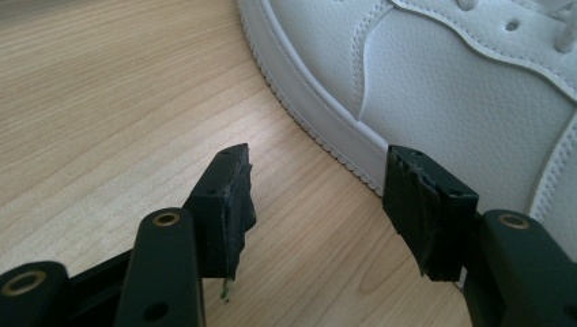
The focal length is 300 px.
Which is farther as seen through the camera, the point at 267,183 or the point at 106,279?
the point at 267,183

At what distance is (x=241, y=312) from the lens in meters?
0.119

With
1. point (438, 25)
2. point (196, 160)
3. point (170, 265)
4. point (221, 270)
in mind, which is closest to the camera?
point (170, 265)

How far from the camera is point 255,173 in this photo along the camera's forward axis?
14.1 centimetres

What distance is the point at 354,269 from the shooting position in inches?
5.46

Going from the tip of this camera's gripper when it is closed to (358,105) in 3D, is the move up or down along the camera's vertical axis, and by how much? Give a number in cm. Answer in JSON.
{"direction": "up", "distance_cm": 2.7}

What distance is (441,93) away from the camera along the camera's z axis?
0.358ft

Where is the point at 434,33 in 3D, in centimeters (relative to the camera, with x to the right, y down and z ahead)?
(5.3, -4.8, 10.7)

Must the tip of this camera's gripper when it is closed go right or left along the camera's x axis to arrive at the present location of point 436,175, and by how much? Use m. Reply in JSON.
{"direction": "right", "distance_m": 0.030}

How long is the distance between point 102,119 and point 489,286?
0.493 ft

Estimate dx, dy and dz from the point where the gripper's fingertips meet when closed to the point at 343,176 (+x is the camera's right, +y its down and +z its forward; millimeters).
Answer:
(19, 5, 43)

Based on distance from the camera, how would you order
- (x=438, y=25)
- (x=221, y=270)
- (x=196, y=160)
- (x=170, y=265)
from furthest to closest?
(x=196, y=160) > (x=438, y=25) > (x=221, y=270) > (x=170, y=265)

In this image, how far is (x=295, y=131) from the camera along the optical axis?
15.6 cm

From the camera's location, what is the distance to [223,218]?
74 mm

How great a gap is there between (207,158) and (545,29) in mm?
132

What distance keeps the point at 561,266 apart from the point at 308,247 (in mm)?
93

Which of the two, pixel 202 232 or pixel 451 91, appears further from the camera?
pixel 451 91

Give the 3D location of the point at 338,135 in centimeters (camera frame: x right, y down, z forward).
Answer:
(2.4, -1.3, 14.2)

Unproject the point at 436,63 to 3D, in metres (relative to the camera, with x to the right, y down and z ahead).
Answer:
(0.054, -0.037, 0.108)

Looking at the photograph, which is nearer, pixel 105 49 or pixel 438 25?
pixel 438 25

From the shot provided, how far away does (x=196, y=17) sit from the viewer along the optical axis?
0.535 feet

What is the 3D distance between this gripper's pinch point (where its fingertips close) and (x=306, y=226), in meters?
0.039

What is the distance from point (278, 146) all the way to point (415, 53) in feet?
0.241

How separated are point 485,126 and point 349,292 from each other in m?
0.089

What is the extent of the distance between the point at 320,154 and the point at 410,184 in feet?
0.238

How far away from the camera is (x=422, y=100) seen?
0.113 meters

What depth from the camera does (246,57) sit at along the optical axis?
16.3 centimetres
